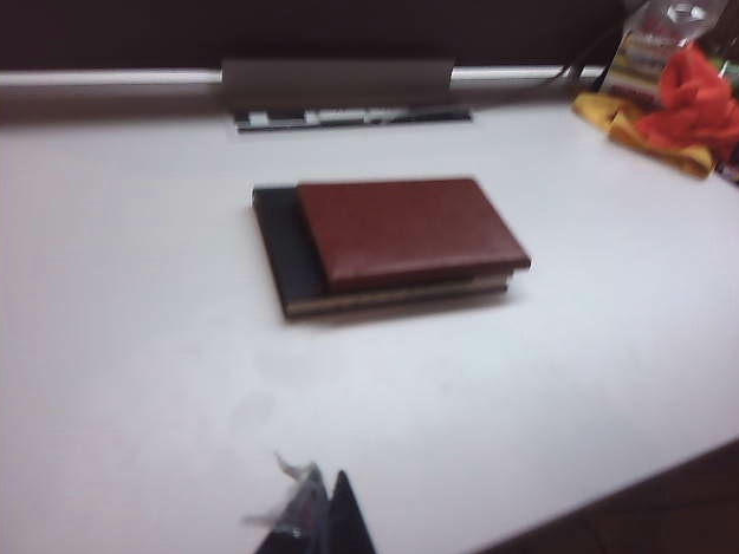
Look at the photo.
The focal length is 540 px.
### Estimate the distance between the camera and the packet seen at (x=637, y=77).
The packet seen at (x=637, y=77) sits about 0.915 m away.

### Is the surface at (x=201, y=436) at less than 0.2 m from the camera? Answer yes or no.
no

### The surface at (x=280, y=135) further away than the surface at (x=622, y=28)? Answer yes or no.
no

### Tell me how far into the scene the surface at (x=570, y=480) sits, measured from the camera.
About 0.436 m.

### What's the camera-distance offset of the surface at (x=344, y=116) beyond the surface at (x=306, y=264)?
The surface at (x=344, y=116) is 0.268 m farther back.

### How far from the camera would you say the surface at (x=400, y=469) is?
Roughly 0.417 m from the viewpoint.

### Report the point-to-point distance between the packet seen at (x=637, y=77) and the surface at (x=344, y=116).
Roughly 0.521 m.

